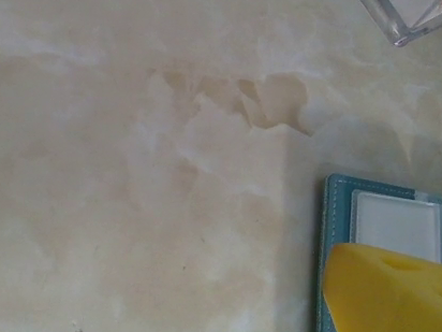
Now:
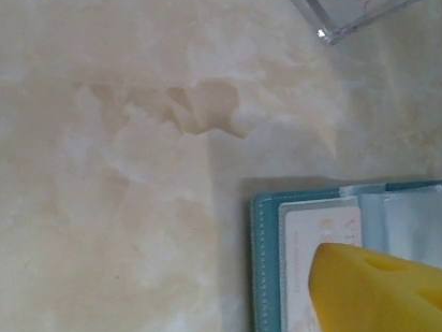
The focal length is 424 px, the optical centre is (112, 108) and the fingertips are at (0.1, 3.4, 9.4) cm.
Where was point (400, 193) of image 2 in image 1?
out of view
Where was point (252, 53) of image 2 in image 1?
[320, 50]
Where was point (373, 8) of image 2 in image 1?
out of view
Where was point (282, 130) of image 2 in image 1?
[349, 130]
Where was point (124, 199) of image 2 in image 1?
[193, 189]
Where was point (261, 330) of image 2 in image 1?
out of view
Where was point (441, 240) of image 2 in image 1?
out of view
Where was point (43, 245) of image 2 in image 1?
[113, 230]
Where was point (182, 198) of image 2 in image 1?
[250, 192]
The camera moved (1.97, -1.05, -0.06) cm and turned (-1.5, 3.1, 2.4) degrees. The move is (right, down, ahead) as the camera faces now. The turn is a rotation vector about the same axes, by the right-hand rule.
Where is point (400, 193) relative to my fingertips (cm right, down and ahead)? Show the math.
Same point in image 1: out of view, so can't triangulate
Depth ≈ 23.0 cm
Right of the camera ≈ 15.9 cm
Down from the camera ≈ 4.7 cm
Offset = (right, down, depth) − fingertips = (15.9, 4.7, 23.0) − (0.1, 3.4, 9.4) = (15.8, 1.3, 13.6) cm
Is that point where the fingertips would close? no
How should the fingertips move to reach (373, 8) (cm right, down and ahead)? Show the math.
Same point in image 1: out of view, so can't triangulate
Depth ≈ 21.9 cm
Right of the camera ≈ 13.7 cm
Down from the camera ≈ -5.3 cm
Offset = (right, down, depth) − fingertips = (13.7, -5.3, 21.9) − (0.1, 3.4, 9.4) = (13.6, -8.7, 12.5) cm
Is that point where the fingertips would close? no
